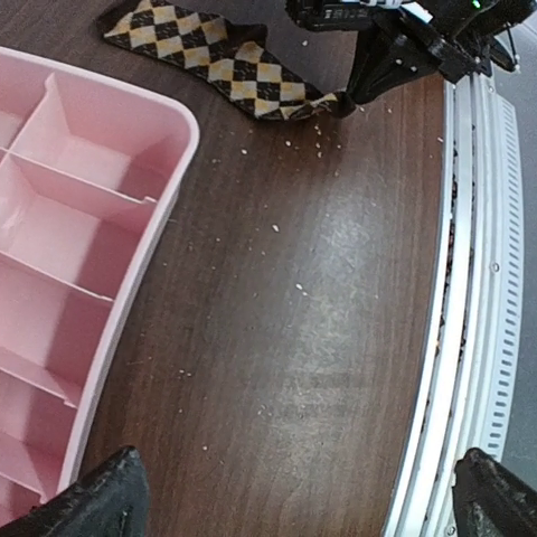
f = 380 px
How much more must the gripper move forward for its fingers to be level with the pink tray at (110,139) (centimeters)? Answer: around 21.1cm
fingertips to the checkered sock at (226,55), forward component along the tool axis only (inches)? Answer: around 12.1in
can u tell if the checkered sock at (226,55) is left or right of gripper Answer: left
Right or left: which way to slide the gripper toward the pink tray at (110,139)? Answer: left
